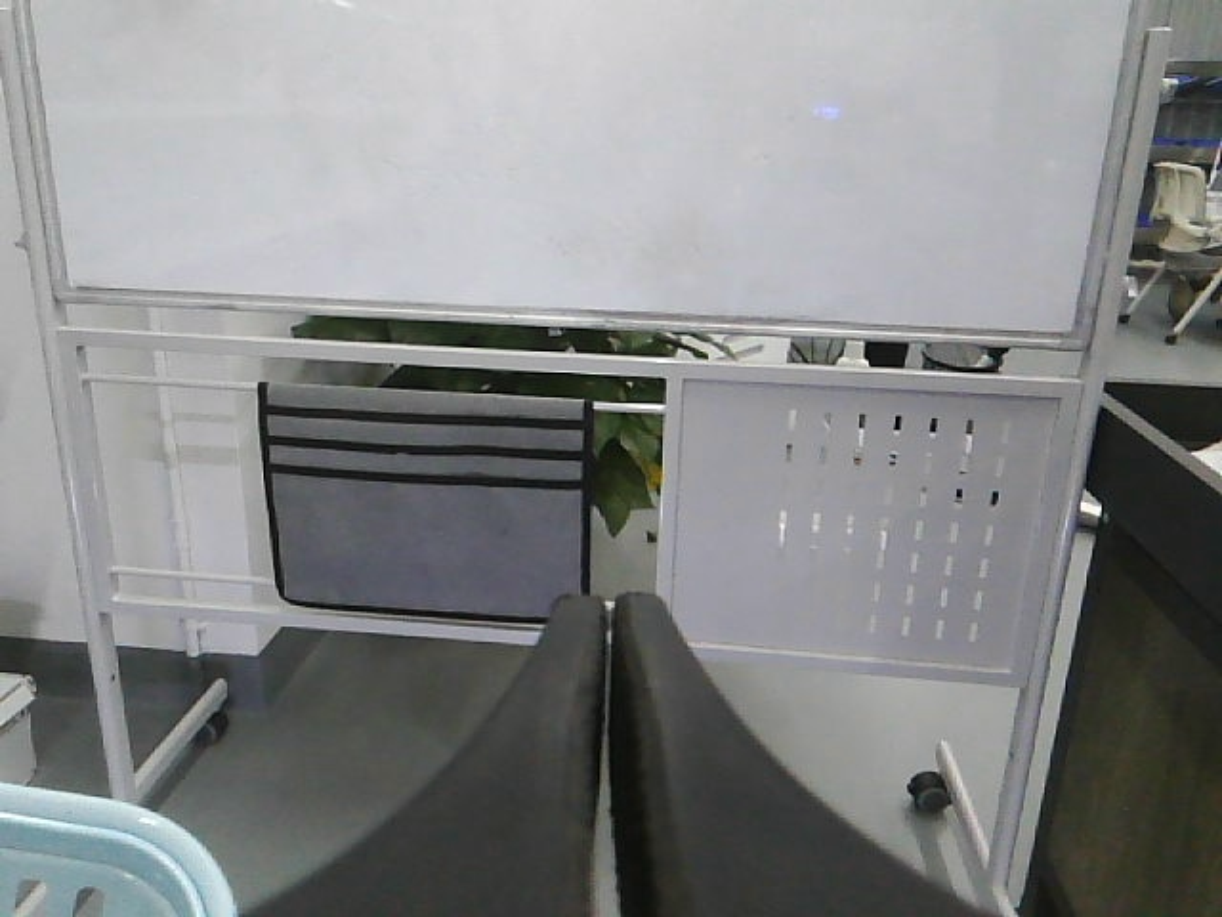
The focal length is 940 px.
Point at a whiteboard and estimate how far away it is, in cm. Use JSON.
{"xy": [757, 163], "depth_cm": 98.4}
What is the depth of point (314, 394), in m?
1.11
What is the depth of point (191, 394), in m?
1.50
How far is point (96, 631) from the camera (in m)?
1.24
